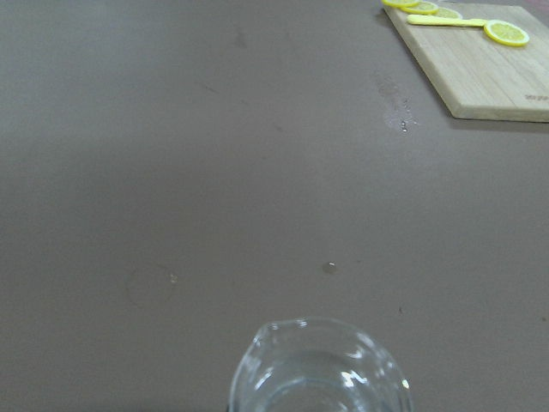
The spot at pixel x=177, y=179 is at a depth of 32 centimetres.
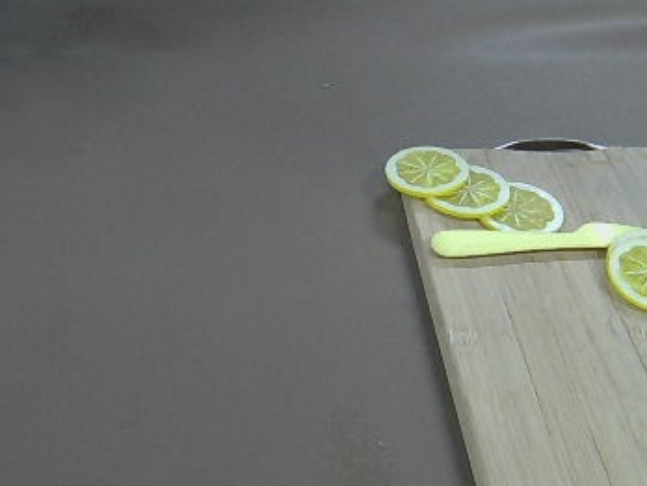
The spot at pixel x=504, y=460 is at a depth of 45 centimetres.
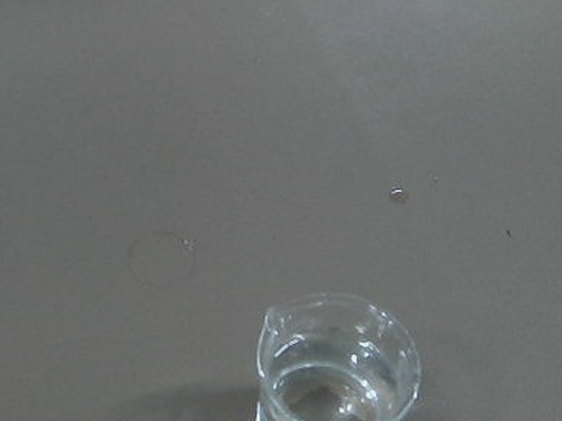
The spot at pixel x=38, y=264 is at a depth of 30 centimetres.
